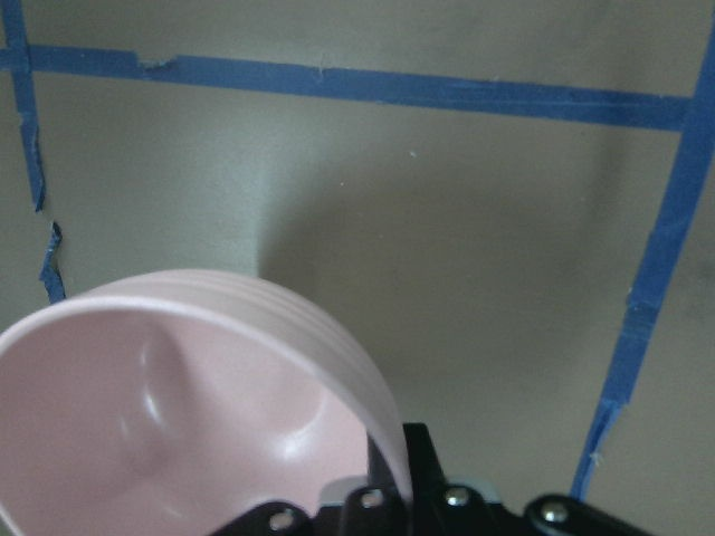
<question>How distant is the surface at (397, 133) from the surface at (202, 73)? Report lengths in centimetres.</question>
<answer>Best guess: 7.3 cm.</answer>
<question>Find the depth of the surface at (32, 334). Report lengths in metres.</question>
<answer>Its depth is about 0.135 m.</answer>
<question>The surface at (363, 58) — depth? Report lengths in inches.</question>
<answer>About 6.6 in.</answer>
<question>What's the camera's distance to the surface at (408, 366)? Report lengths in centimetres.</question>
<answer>Its depth is about 20.6 cm.</answer>
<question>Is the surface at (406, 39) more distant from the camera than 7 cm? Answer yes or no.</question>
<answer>Yes</answer>
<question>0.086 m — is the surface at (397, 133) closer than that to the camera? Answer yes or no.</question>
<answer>No</answer>
